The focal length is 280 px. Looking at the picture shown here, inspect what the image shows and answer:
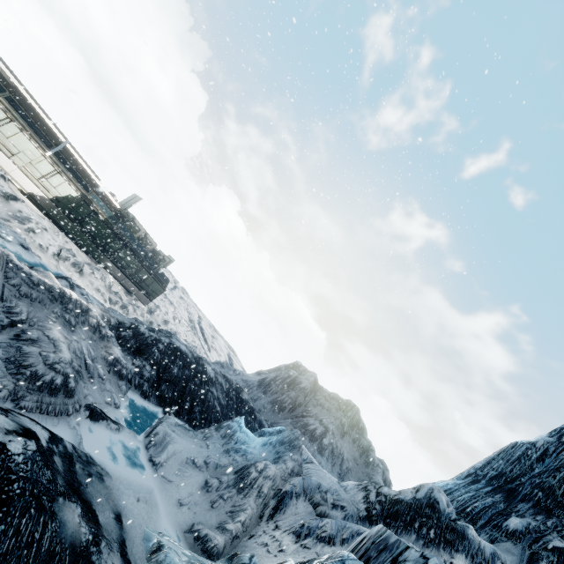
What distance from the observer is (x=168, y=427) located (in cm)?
1317

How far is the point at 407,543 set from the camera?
650 cm

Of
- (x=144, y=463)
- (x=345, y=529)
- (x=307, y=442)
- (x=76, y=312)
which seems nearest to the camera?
(x=345, y=529)

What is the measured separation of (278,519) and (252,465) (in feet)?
6.56

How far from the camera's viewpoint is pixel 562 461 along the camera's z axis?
15461mm

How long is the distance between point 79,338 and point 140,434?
4.71m

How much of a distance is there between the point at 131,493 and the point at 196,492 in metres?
3.13

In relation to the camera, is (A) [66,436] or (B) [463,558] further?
(B) [463,558]

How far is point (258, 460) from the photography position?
12.8 m

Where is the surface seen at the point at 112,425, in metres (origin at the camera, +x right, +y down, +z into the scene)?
(-6.00, 5.07, 9.98)

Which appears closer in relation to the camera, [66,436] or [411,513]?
[66,436]

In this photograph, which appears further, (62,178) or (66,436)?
(62,178)

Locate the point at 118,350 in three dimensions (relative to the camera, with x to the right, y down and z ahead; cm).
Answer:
(-788, 329, 1359)

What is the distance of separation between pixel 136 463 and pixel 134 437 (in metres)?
1.08

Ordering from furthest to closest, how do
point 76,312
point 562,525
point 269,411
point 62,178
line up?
point 269,411 > point 62,178 > point 562,525 > point 76,312

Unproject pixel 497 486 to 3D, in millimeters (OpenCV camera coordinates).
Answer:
(12201, 11602, 15969)

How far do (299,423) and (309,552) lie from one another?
2137cm

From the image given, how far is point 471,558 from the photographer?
11430 mm

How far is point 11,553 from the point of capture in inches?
157

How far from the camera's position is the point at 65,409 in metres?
8.30

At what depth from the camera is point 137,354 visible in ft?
52.3

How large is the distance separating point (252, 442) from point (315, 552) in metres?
5.73

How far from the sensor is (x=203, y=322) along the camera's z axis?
188 feet
